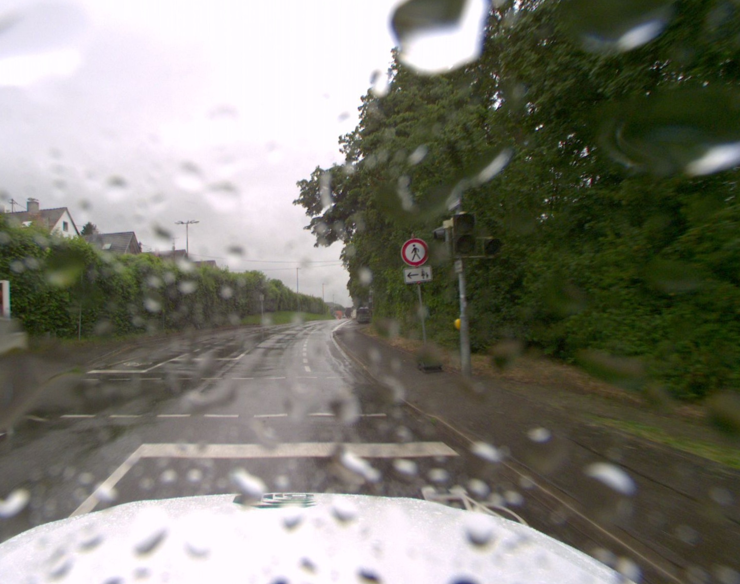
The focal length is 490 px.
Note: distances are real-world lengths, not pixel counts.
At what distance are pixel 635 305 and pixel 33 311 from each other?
1679 cm

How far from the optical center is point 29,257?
14.4 m

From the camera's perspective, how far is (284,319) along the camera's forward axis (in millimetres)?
60599

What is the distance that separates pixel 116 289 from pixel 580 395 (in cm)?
1905

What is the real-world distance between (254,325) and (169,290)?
20.1 metres

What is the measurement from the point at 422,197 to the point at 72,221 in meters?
42.5

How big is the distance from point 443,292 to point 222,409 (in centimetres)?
775

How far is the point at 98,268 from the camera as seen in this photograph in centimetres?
1910

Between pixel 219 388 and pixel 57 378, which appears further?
pixel 57 378

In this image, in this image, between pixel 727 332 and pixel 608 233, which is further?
pixel 608 233

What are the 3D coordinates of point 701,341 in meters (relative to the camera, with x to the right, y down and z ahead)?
(4.57, 0.72, 8.25)

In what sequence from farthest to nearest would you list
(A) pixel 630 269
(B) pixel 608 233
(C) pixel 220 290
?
(C) pixel 220 290, (B) pixel 608 233, (A) pixel 630 269

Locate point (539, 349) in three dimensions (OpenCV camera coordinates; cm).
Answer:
(335, 120, 1127)

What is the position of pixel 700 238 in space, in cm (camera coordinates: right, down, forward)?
(503, -81, 916)

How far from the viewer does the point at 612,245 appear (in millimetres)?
9853

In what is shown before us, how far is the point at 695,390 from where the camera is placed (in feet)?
27.4

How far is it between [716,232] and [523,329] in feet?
12.9

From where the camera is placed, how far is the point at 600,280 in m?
9.70

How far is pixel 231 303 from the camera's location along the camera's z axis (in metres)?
43.2

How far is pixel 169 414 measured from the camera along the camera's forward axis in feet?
22.3

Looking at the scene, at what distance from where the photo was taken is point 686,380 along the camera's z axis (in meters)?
8.19

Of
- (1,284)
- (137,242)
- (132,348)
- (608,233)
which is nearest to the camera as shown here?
(608,233)

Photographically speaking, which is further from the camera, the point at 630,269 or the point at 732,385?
the point at 630,269
